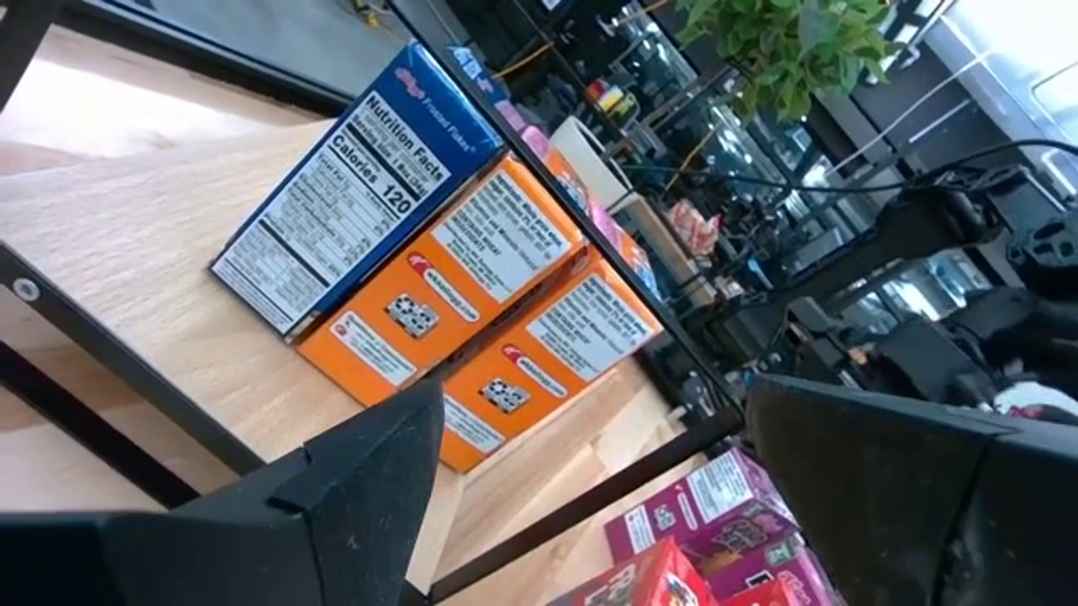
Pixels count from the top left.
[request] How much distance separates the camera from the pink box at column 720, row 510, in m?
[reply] Around 0.368 metres.
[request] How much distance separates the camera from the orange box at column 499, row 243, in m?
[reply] Around 0.183 metres.
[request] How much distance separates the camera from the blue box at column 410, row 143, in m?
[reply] Around 0.169 metres.
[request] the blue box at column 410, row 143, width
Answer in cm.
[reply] Around 4.1 centimetres.
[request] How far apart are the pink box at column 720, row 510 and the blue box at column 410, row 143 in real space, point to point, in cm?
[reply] Around 31.9 centimetres.
